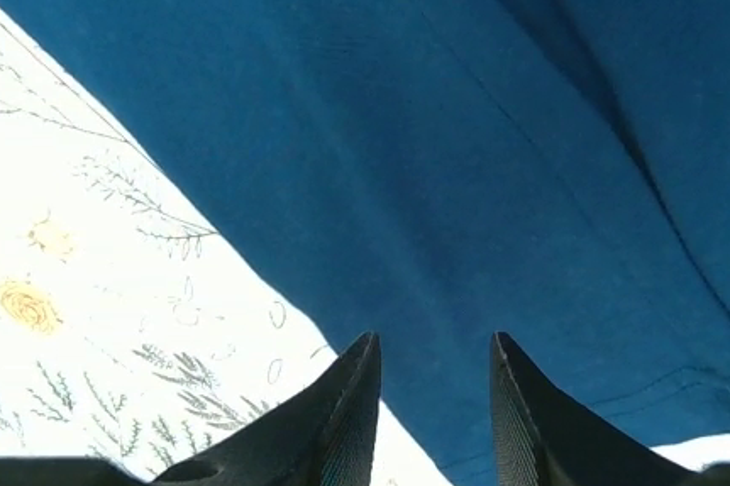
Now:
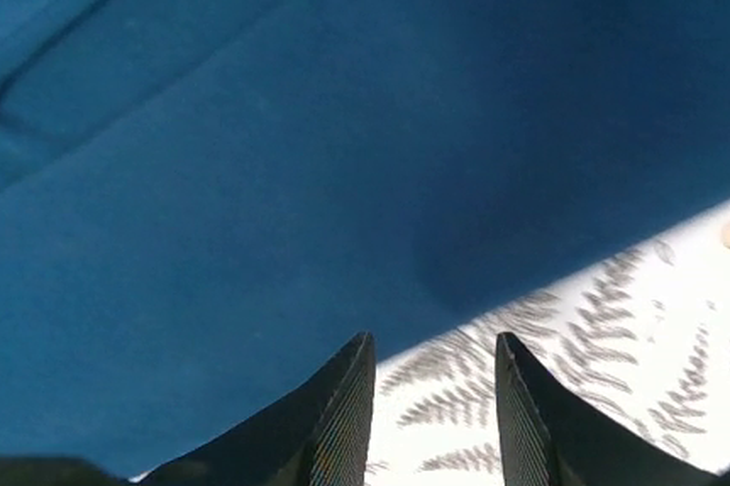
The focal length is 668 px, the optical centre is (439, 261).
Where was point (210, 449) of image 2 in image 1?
on the gripper
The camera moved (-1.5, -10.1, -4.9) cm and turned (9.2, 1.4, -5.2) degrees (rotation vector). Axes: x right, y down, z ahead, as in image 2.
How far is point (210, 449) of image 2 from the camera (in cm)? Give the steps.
In image 1: it moves with the camera, so can't triangulate
Estimated depth: about 8.4 cm
